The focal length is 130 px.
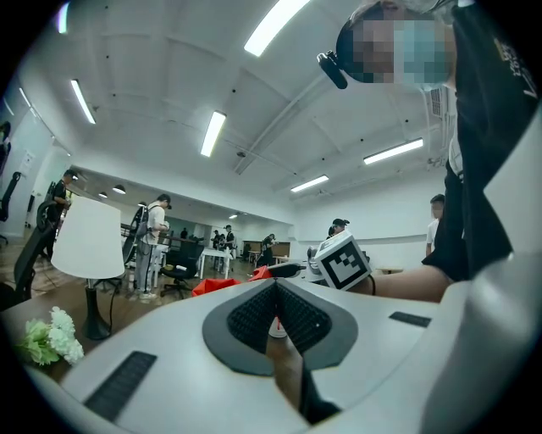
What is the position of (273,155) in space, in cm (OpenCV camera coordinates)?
(4.7, -162.0, 327.9)

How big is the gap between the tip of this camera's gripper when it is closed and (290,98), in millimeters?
2736

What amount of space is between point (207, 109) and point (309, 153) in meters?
2.629

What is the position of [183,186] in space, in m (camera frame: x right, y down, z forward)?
(-2.489, -0.818, 3.121)

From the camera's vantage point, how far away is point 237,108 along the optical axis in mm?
2119

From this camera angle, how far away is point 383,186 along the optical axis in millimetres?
2978

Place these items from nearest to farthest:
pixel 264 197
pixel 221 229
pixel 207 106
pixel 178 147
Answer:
1. pixel 207 106
2. pixel 178 147
3. pixel 264 197
4. pixel 221 229

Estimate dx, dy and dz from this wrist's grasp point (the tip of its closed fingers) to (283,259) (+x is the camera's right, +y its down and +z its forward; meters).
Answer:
(0.386, 1.537, 4.287)

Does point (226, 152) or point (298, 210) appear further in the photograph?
point (298, 210)

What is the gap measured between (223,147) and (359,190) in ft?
13.843

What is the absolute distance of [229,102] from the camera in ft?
6.465

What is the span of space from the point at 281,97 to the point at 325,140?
1381 mm

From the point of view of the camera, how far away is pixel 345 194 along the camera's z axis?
3880mm

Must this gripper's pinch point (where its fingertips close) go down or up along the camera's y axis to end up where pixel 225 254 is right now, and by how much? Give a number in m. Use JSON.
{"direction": "down", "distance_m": 1.021}

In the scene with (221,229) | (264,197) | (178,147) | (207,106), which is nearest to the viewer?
(207,106)

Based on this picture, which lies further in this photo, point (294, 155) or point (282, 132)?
point (294, 155)

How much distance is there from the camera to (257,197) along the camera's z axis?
14.336 feet

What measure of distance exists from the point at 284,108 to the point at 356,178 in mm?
2815

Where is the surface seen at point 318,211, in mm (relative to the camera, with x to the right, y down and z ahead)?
(1727, -138, 4573)

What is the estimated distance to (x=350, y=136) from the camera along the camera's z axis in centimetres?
230.5

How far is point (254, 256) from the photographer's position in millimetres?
5487

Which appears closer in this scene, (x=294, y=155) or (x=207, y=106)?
(x=207, y=106)

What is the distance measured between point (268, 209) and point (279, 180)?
3.613ft

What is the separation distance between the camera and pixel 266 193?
4605mm

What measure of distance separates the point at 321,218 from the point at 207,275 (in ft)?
13.636

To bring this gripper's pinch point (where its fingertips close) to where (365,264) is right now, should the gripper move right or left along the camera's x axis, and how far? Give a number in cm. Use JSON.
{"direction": "right", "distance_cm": 12.1}

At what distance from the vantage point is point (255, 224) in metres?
5.834
